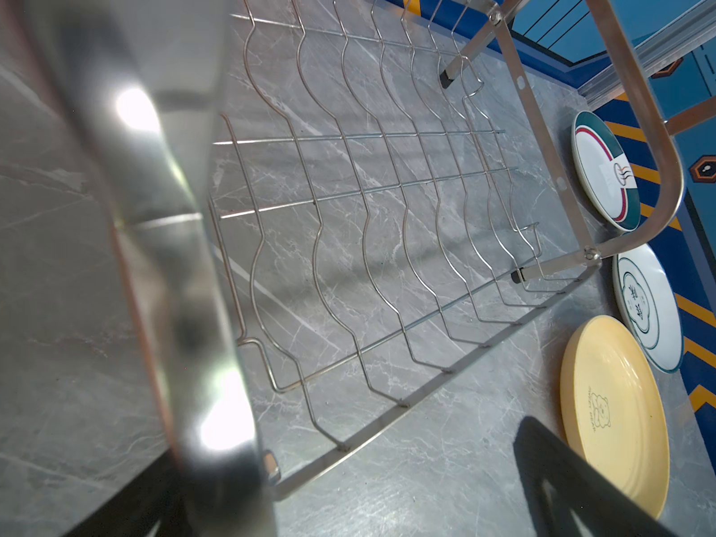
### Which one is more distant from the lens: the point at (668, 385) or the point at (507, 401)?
The point at (668, 385)

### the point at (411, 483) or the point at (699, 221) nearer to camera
The point at (411, 483)

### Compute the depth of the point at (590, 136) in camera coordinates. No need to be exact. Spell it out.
Five hundred six millimetres

